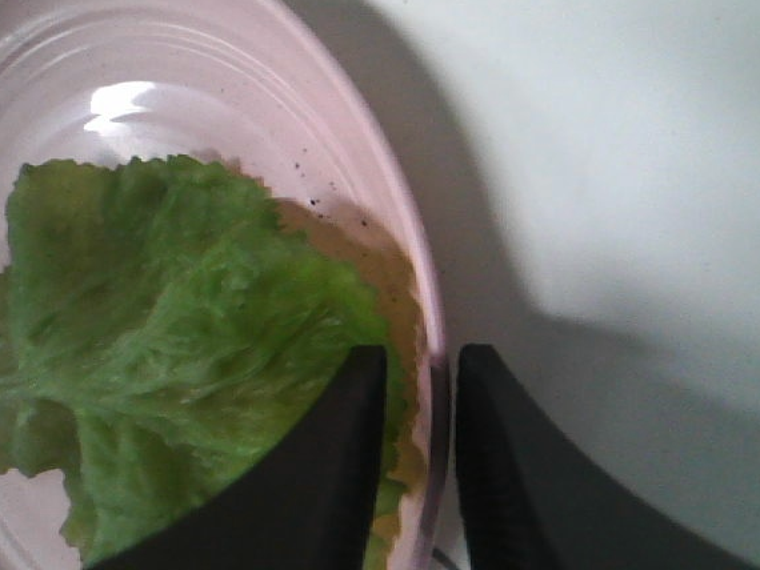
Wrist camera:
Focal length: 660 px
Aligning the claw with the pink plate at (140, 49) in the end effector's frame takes 7.2 cm left and 5.4 cm up.
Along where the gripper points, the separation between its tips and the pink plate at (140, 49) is 7.5 cm.
